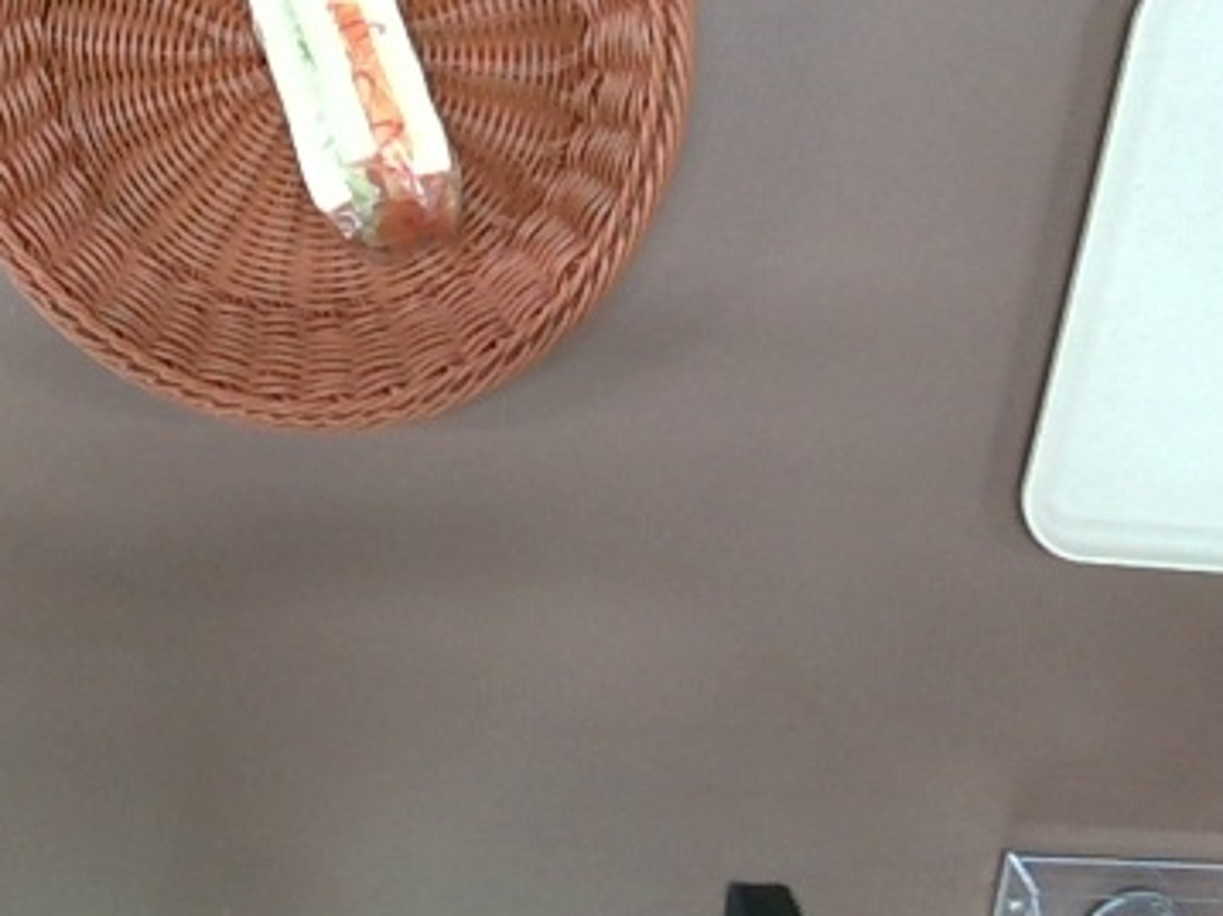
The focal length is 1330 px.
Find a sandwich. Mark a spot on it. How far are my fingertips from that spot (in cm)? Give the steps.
Where the fingertips would meet: pixel (344, 904), depth ~ 16.3 cm
Sandwich: pixel (343, 49), depth ~ 46.0 cm
Forward = object depth - fingertip depth = 46.0 - 16.3 = 29.7 cm
Right of the fingertips ~ -2.3 cm
Down from the fingertips ~ -20.2 cm
Distance = sqrt(forward**2 + right**2 + down**2) = sqrt(29.7**2 + (-2.3)**2 + (-20.2)**2) = 36.0 cm
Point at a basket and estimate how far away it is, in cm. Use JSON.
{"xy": [76, 152], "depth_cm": 55.9}
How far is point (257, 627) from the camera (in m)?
0.643
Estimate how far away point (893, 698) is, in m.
0.645
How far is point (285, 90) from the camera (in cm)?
46.5
